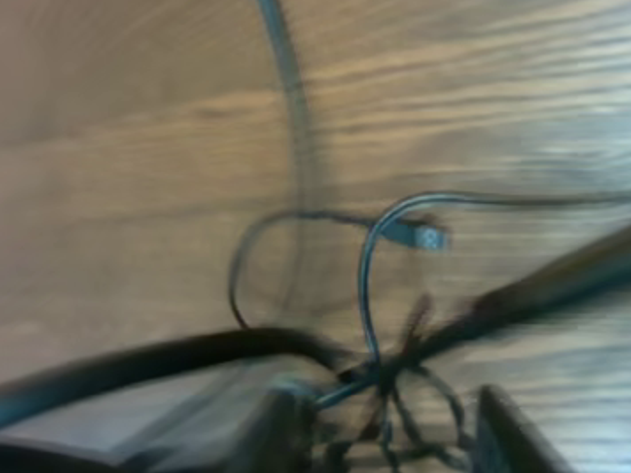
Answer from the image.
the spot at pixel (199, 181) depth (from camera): 42.9 cm
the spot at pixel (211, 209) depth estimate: 42.5 cm
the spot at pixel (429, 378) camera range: 33.2 cm
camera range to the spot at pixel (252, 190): 39.9 cm
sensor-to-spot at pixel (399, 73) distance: 31.9 cm
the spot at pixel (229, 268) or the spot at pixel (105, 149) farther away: the spot at pixel (105, 149)
